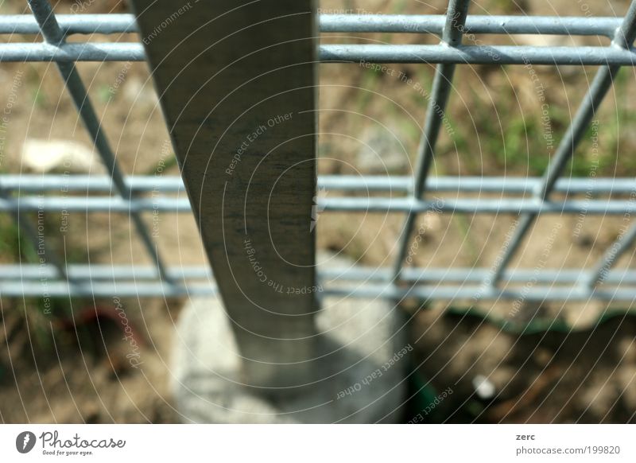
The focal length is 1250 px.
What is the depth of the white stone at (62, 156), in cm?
67.9
